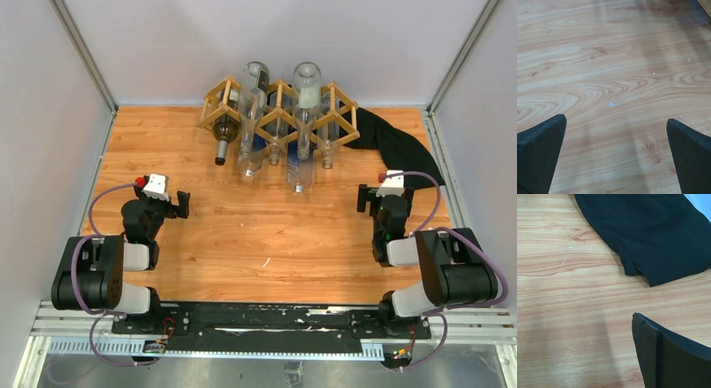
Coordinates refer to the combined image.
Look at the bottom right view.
### Could you estimate how far the black cloth seen at (646, 226) is from the camera?
Its depth is about 0.27 meters.

### For this image, determine the depth of point (561, 379).
Around 0.17 meters.

### How far does the camera sit from point (696, 245)?
Roughly 0.26 meters.

### Of point (617, 296) and point (572, 327), which sits deeper in the scene?
Farther: point (617, 296)

### Depth of point (678, 255) from the viewer?
Estimated at 0.25 meters.

### Looking at this photo, is point (694, 301) or point (535, 309) farther from where the picture was taken?
Point (694, 301), it's more distant.

### Checking: how far is the black cloth seen at (646, 226) from point (696, 245)?
Roughly 0.06 meters.

